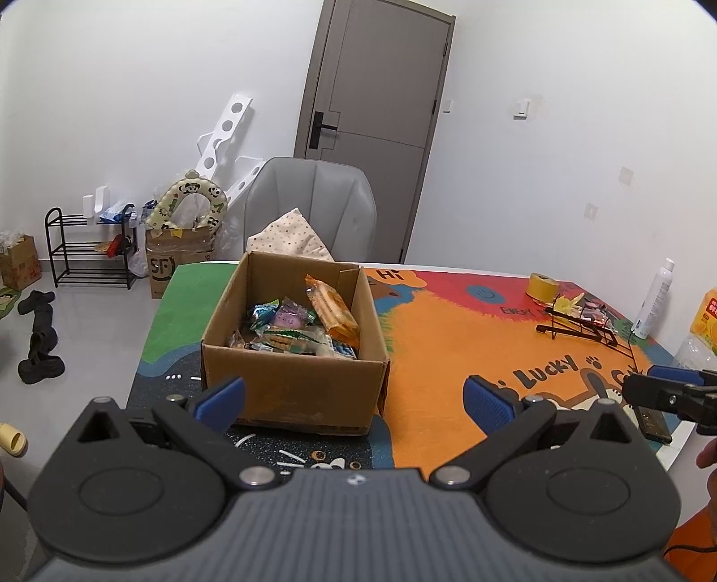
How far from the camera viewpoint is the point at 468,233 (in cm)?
166.3

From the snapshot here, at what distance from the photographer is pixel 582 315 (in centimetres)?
67.8

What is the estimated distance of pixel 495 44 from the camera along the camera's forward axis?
1.28 meters

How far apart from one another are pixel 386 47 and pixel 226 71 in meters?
0.97

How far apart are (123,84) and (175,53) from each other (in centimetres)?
35.7

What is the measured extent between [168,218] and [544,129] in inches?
70.96

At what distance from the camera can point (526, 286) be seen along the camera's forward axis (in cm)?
79.7

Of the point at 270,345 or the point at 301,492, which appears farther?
the point at 270,345

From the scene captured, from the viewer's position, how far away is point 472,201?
5.315 ft

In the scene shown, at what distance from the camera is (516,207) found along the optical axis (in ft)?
4.33

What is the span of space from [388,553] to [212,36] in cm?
216.7

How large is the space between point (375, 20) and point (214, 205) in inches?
58.50

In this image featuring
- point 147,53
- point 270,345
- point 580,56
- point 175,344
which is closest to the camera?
point 270,345

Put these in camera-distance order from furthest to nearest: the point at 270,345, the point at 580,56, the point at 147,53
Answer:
the point at 147,53 → the point at 580,56 → the point at 270,345

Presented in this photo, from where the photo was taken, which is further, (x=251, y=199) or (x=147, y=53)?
(x=147, y=53)

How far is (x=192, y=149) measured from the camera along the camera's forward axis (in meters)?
1.64

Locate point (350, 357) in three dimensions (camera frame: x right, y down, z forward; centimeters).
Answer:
(-0.6, 6.0, 34.5)

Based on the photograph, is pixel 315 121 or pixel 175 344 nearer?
pixel 175 344

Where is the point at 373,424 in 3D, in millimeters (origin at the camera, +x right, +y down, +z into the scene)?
(18, 129, 329)

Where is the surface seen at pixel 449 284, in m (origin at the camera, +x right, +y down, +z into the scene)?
(0.204, -0.034, 0.714)

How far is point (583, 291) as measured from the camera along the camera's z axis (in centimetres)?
90.8

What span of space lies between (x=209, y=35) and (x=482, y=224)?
186.1 cm

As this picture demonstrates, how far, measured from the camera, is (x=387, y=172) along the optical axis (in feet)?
6.72
